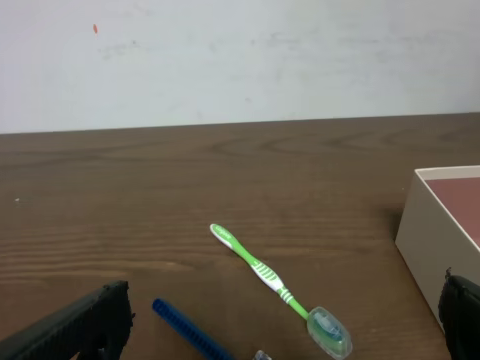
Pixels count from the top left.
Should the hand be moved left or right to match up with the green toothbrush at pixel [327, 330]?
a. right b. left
a. right

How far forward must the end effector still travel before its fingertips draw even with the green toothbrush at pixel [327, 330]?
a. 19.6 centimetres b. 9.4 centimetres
b. 9.4 centimetres

